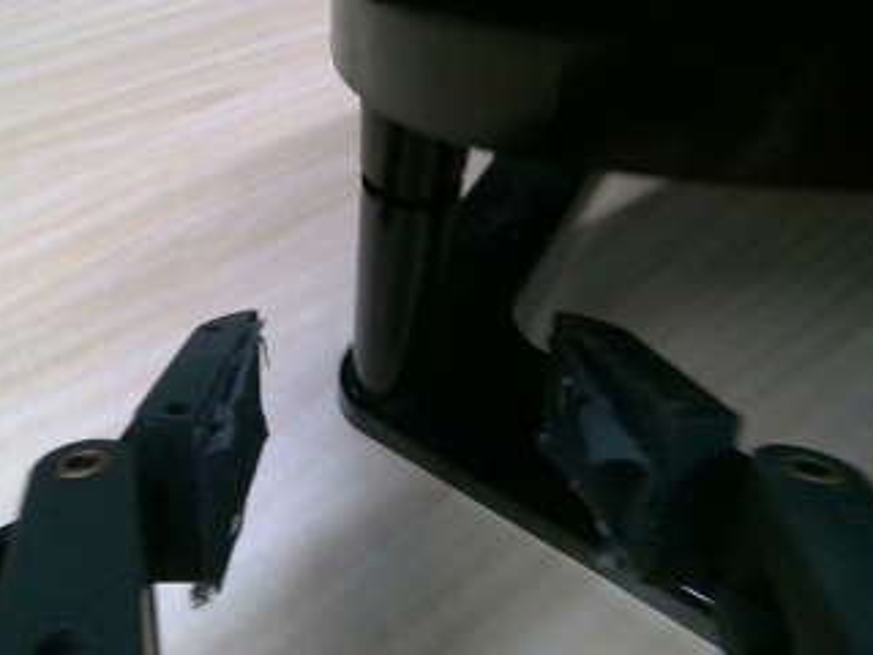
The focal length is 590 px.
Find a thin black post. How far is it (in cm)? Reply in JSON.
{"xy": [396, 257], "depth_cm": 10.3}
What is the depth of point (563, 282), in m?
0.176
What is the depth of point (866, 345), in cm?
16.5
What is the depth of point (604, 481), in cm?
8.2
